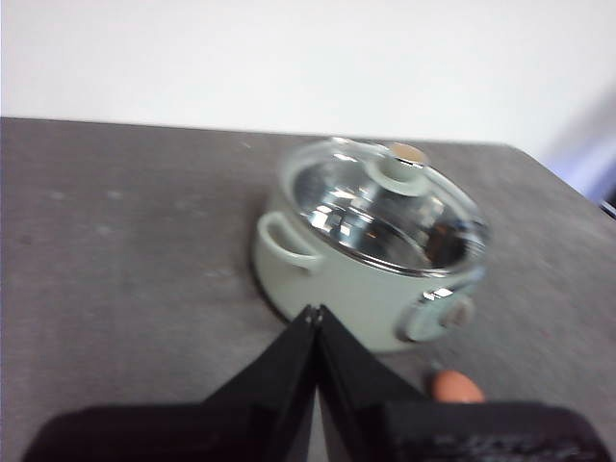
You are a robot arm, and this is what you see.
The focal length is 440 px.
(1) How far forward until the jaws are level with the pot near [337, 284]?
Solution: 23.5 centimeters
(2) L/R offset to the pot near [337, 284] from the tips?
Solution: 2.0 centimeters right
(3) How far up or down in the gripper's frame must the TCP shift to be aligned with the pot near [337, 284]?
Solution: 10.9 centimeters down
